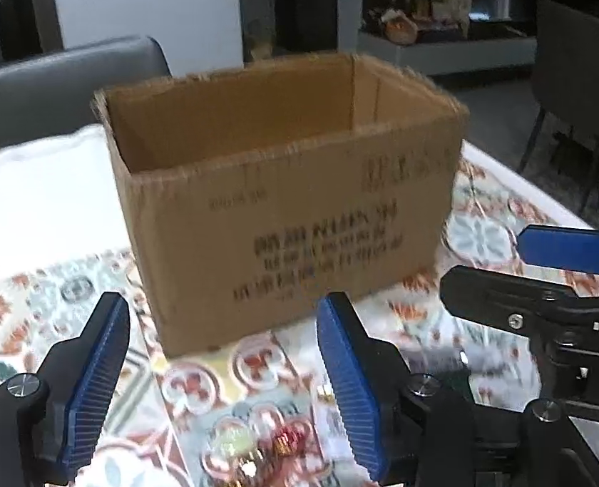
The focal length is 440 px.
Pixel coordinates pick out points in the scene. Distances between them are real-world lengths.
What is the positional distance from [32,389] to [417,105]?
0.33 m

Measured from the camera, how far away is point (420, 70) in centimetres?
232.4

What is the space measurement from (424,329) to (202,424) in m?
0.18

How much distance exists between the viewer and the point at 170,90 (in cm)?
31.6

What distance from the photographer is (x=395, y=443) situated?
0.07 meters

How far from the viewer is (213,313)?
279 mm

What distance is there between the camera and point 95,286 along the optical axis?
34.9 centimetres

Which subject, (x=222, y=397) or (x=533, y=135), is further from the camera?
(x=533, y=135)

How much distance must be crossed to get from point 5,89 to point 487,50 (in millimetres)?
2790

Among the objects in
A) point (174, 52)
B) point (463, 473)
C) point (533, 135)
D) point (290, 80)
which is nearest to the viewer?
point (463, 473)

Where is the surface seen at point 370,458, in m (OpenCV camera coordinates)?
(0.015, 0.042, 0.078)

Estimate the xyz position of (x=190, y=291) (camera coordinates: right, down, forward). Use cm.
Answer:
(-6.5, 2.9, 25.7)

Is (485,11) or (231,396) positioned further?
(485,11)

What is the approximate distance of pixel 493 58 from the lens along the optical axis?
8.419 ft

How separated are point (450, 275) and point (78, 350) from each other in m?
0.12

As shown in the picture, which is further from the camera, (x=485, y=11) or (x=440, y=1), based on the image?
(x=485, y=11)

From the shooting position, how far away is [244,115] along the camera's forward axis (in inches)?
14.12

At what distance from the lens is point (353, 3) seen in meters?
2.41

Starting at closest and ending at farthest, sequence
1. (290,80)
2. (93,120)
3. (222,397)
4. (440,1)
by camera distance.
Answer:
(222,397) < (290,80) < (93,120) < (440,1)

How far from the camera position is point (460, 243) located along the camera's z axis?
408 millimetres

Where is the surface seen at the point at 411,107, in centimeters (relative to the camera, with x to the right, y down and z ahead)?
(9.3, -10.6, 33.4)

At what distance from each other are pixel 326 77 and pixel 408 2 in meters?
2.50

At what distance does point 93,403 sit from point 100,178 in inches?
17.98
